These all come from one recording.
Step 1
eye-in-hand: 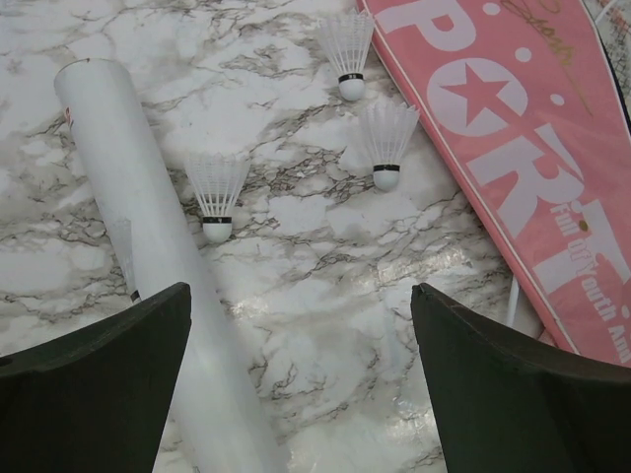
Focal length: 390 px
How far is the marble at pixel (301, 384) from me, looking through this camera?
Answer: 13.8 inches
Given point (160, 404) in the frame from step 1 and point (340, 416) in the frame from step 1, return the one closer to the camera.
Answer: point (160, 404) in the frame from step 1
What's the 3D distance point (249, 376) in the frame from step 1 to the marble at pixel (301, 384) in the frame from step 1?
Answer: 1.9 inches
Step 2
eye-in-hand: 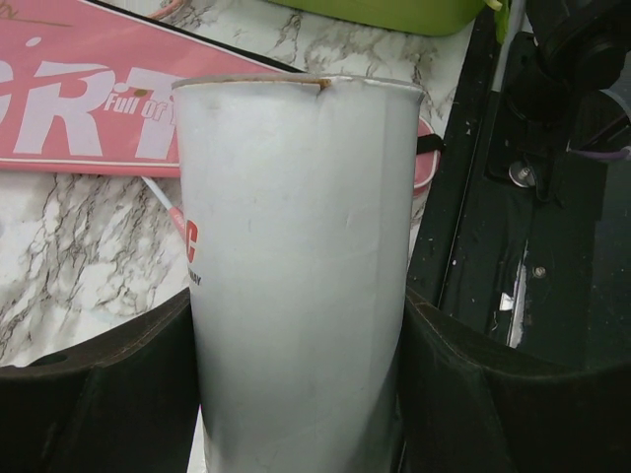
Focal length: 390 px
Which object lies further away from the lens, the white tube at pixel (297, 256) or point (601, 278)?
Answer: point (601, 278)
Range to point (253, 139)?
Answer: 3.1 inches
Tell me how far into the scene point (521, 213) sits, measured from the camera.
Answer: 14.4 inches
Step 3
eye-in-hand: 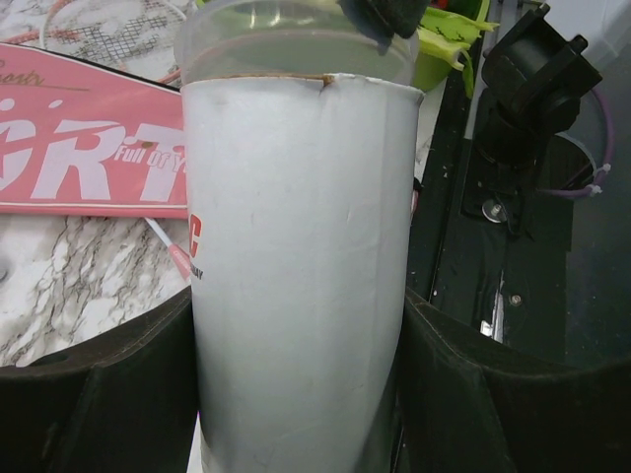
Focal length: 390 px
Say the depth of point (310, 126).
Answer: 3.1 inches
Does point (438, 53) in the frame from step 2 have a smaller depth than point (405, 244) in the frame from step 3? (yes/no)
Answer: no
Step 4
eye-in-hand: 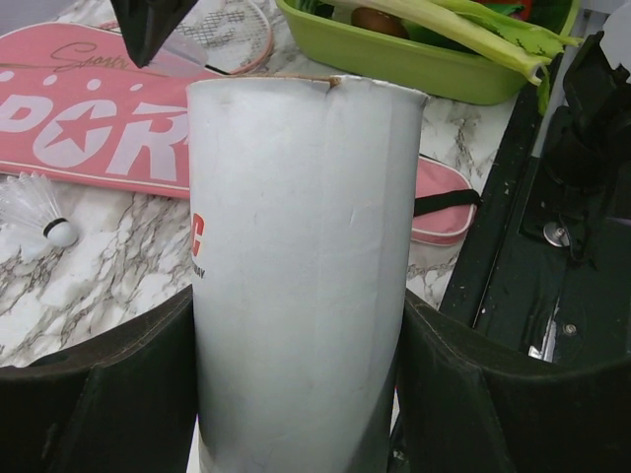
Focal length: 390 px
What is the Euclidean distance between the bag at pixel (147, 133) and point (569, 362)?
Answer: 18.8 inches
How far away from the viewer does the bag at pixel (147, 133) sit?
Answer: 16.9 inches
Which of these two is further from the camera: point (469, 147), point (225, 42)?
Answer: point (225, 42)
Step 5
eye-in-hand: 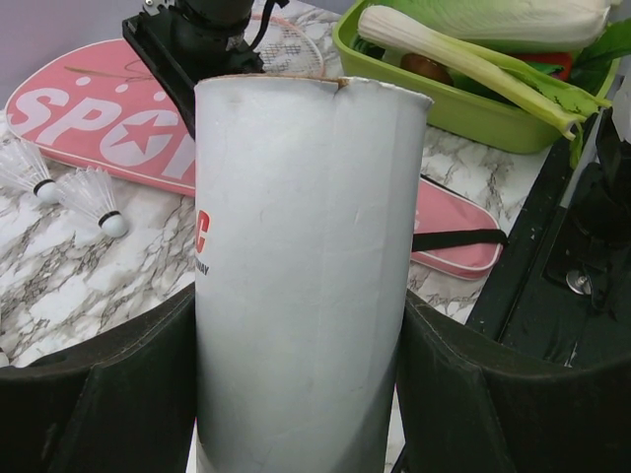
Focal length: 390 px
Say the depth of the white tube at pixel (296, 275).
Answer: 3.4 inches
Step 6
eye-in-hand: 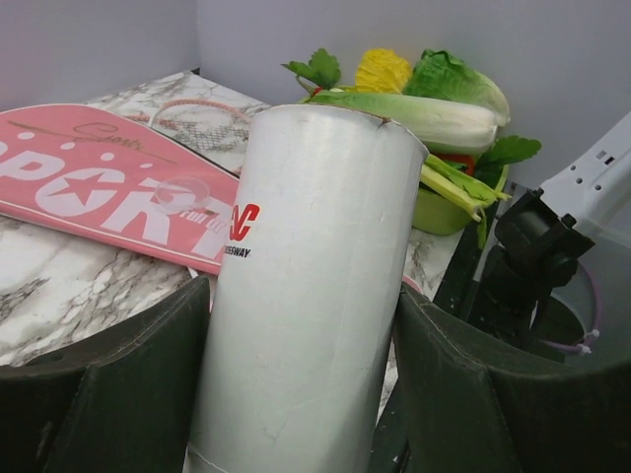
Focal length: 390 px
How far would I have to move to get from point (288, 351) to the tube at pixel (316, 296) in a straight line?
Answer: 0.6 inches
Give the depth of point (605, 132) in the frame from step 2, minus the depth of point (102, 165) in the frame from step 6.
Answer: -5.0 inches
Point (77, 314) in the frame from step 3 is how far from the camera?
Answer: 14.2 inches
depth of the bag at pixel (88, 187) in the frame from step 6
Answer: 18.9 inches
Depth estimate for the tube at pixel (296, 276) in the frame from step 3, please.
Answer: 3.4 inches
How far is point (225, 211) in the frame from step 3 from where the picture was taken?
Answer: 3.4 inches
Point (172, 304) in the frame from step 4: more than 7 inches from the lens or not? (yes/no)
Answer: no
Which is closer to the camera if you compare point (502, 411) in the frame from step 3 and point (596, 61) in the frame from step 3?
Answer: point (502, 411) in the frame from step 3
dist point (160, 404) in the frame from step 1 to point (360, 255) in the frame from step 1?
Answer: 11.1 inches
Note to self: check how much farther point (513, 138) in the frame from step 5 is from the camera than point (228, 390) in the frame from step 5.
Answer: 15.3 inches
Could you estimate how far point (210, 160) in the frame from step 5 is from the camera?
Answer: 3.6 inches
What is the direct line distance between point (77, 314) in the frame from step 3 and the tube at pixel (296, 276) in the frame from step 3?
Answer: 14.1 inches
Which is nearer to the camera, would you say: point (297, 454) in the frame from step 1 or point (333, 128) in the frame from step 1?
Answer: point (297, 454) in the frame from step 1
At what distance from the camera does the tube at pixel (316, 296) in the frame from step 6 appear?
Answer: 4.1 inches
